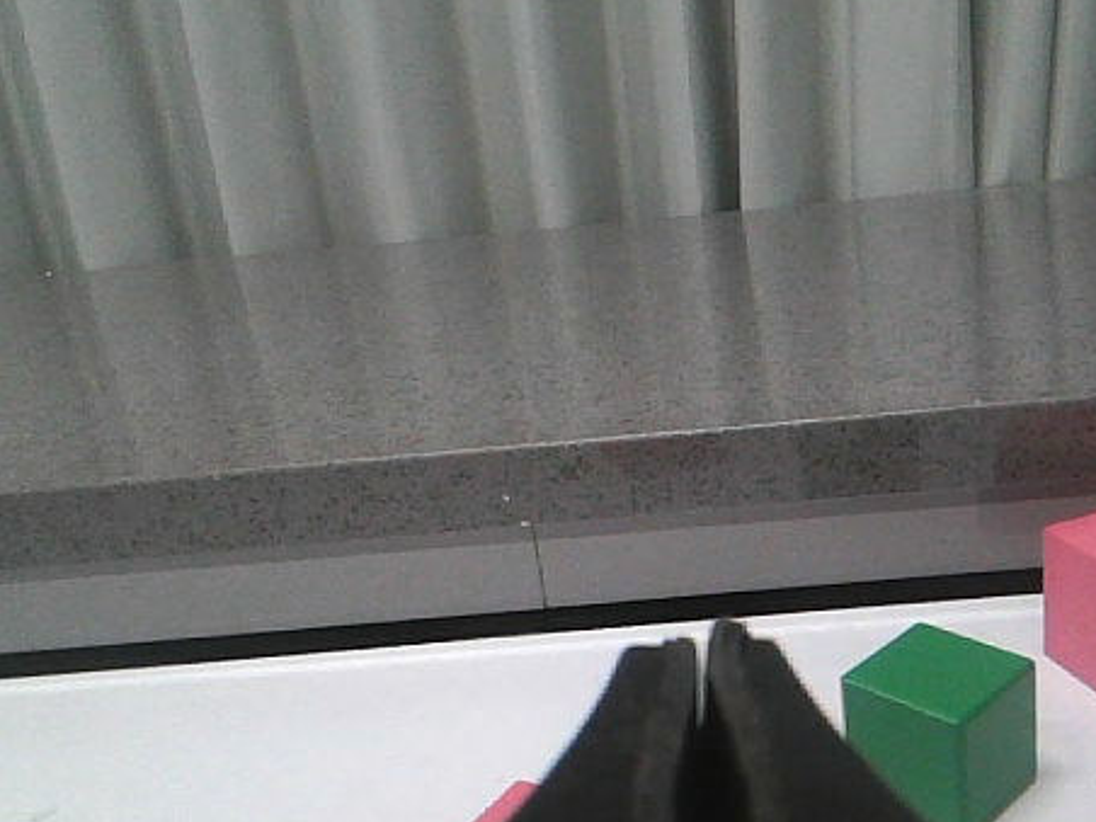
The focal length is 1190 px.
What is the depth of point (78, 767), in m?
0.50
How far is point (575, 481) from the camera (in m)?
0.54
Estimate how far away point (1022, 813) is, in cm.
41.5
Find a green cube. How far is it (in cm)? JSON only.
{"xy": [942, 704], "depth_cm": 39.4}
